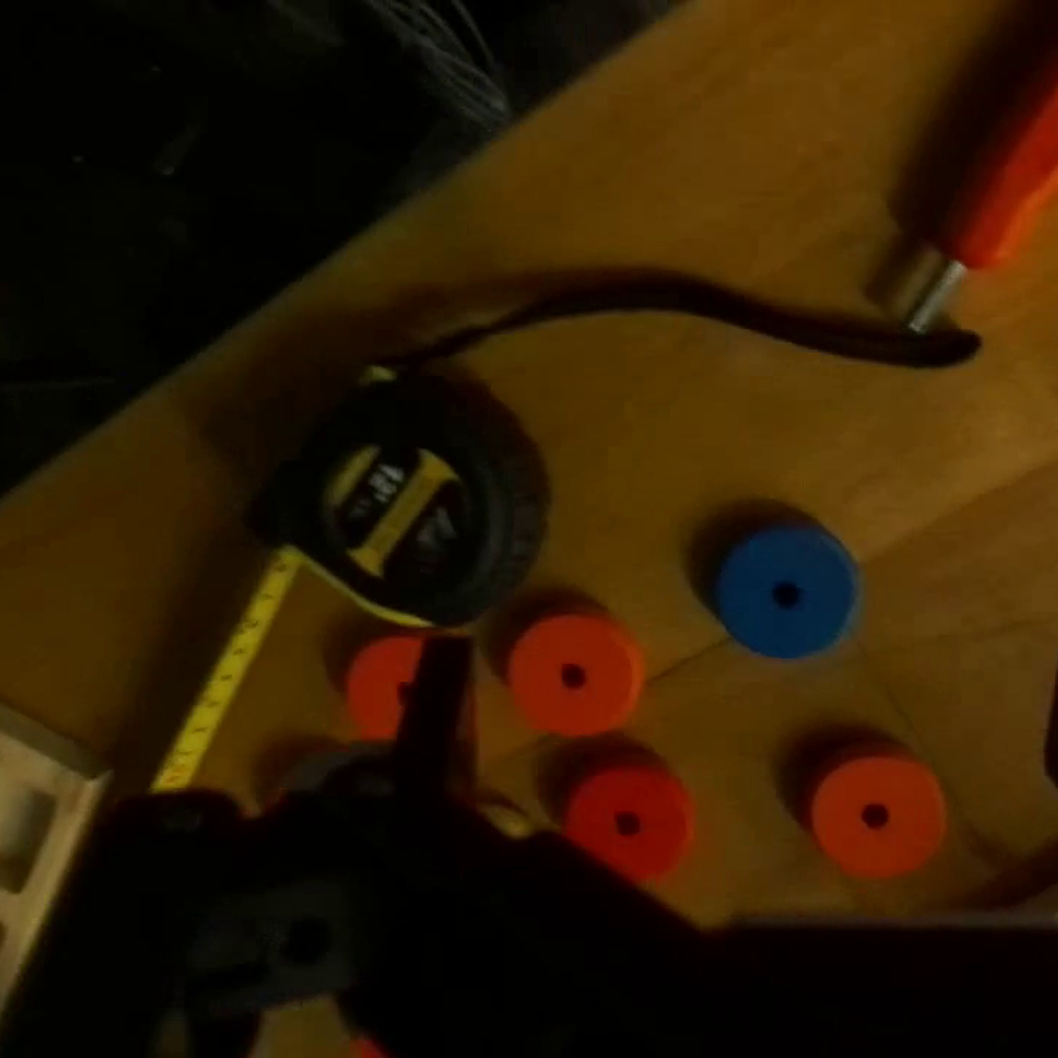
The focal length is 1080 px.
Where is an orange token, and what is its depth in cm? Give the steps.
Position in the image: (867, 845)
Opposite edges: (808, 822), (947, 810)
Size in pixels = sqrt((947 - 808)^2 + (822 - 810)^2) = 140 px
Actual size: about 3.8 cm
Distance from the camera = focal length * actual size / size in pixels = 1080 * 3.8 / 140 = 29.3 cm
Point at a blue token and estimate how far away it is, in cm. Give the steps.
Position in the image: (769, 610)
Opposite edges: (724, 623), (851, 560)
Size in pixels = sqrt((851 - 724)^2 + (623 - 560)^2) = 142 px
Actual size: about 3.8 cm
Distance from the camera = focal length * actual size / size in pixels = 1080 * 3.8 / 142 = 28.9 cm
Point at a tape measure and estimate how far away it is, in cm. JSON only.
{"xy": [413, 500], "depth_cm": 27.0}
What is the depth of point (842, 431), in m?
0.284
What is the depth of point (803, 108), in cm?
26.9
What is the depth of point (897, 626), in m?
0.295
